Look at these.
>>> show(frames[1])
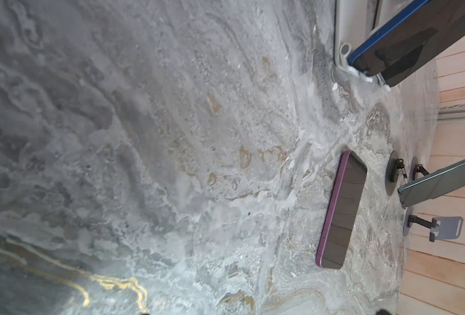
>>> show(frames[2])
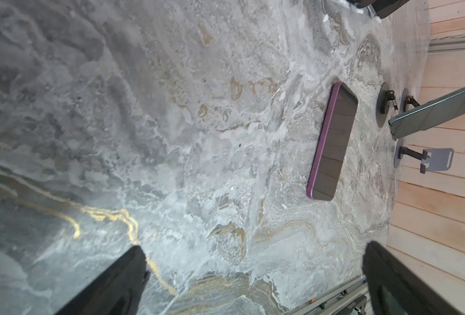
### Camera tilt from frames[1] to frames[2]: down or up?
Down.

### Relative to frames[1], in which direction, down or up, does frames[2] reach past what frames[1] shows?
Down.

